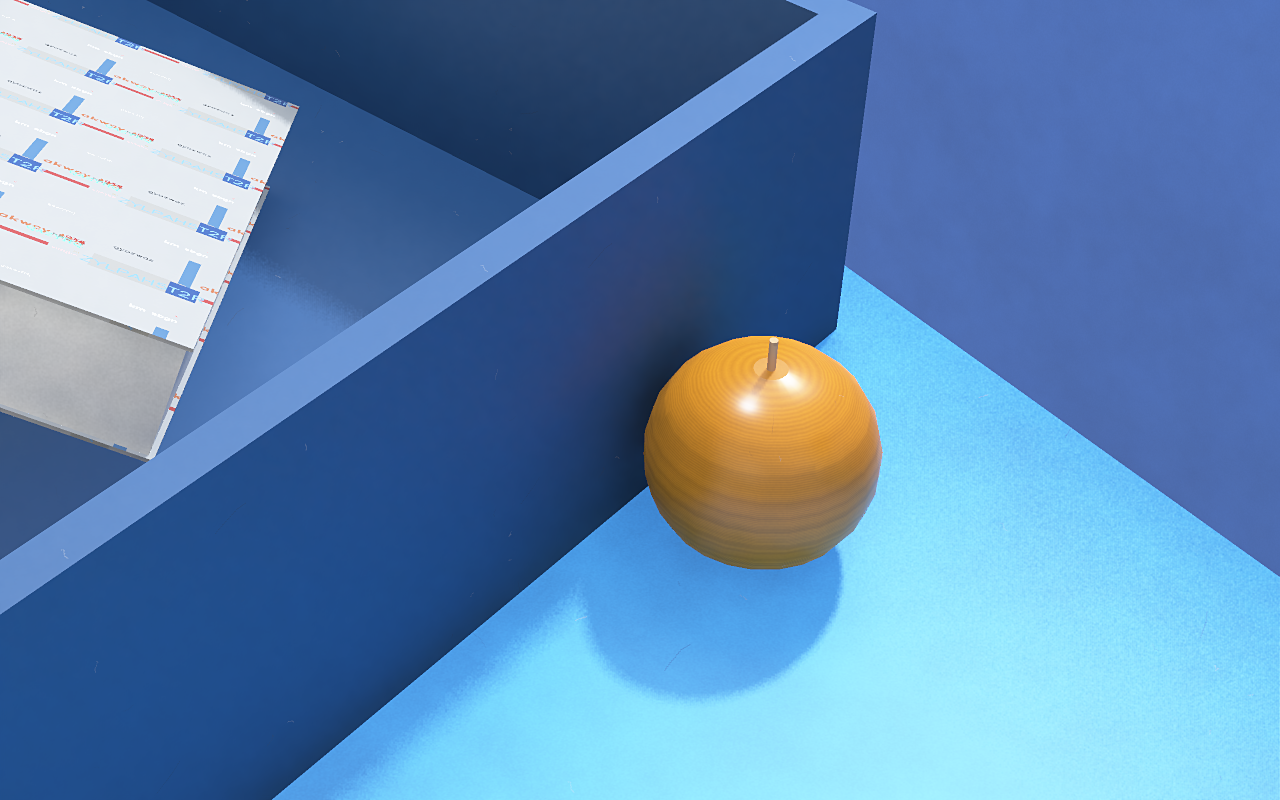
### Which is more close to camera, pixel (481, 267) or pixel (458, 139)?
Pixel (481, 267)

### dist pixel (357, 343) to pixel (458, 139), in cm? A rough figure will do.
About 27 cm

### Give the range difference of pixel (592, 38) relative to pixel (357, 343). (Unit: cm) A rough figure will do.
About 19 cm

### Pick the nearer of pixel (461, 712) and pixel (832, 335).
Pixel (461, 712)

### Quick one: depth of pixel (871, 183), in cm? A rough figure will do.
About 128 cm

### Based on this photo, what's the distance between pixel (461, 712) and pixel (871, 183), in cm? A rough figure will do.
About 76 cm

